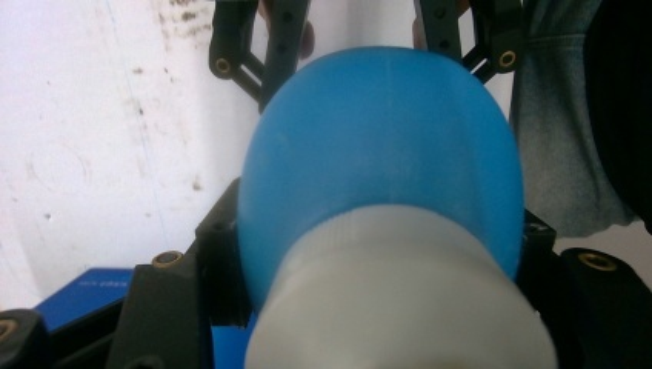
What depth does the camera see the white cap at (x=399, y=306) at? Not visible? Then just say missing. about 5.1 centimeters
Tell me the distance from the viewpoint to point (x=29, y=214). about 31.5 centimeters
